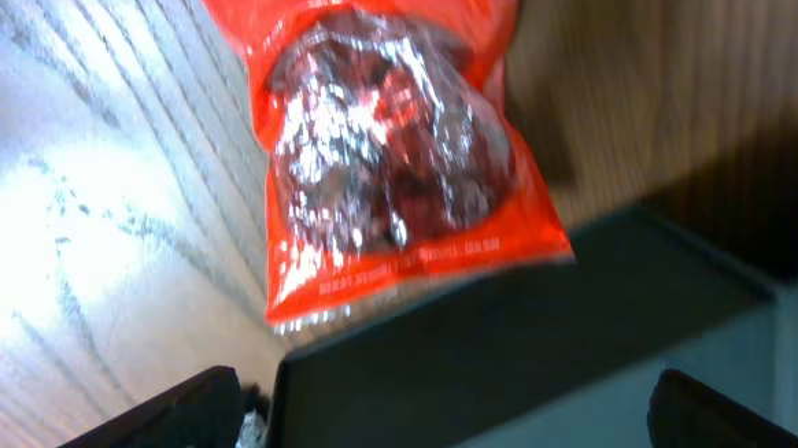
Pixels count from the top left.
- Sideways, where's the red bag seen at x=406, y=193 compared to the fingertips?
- 1.0 cm to the left
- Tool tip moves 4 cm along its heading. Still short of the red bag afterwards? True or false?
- true
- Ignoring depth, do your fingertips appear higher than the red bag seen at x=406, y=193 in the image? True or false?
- false
